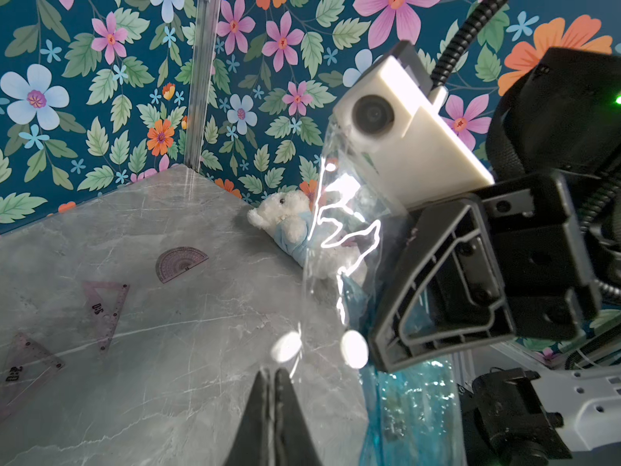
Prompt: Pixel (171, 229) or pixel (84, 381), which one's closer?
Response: Pixel (84, 381).

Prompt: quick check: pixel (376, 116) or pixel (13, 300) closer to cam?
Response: Pixel (376, 116).

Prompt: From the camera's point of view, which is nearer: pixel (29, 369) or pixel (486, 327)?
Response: Pixel (486, 327).

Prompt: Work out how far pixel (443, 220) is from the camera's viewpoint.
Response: 12.2 centimeters.

